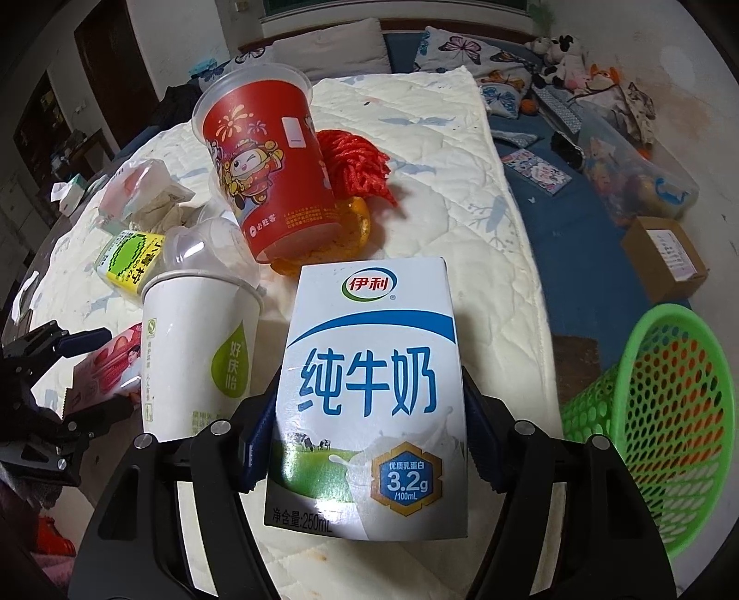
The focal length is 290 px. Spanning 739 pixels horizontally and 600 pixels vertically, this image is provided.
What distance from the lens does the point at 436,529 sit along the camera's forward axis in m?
0.061

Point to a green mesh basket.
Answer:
(656, 416)

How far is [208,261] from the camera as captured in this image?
0.434 ft

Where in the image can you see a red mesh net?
(356, 161)

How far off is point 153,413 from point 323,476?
79 mm

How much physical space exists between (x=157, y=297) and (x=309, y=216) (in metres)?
0.088

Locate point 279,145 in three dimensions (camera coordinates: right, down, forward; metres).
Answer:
(-0.050, -0.082, 0.133)

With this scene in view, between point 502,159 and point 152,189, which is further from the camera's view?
point 502,159

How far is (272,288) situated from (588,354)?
0.512 metres

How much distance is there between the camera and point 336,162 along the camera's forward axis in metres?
0.178

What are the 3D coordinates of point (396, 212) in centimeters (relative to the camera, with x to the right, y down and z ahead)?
(1.8, -6.5, 21.1)

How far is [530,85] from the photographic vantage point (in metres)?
0.975

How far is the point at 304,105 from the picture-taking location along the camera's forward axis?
0.149m

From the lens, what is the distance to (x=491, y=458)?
69 mm

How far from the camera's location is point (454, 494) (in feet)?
0.219

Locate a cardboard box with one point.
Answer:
(665, 258)

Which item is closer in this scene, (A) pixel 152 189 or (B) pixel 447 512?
(B) pixel 447 512

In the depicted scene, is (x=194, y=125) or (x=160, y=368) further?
(x=194, y=125)

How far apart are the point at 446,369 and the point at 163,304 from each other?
0.403ft

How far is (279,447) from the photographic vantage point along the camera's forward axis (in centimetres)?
8.0
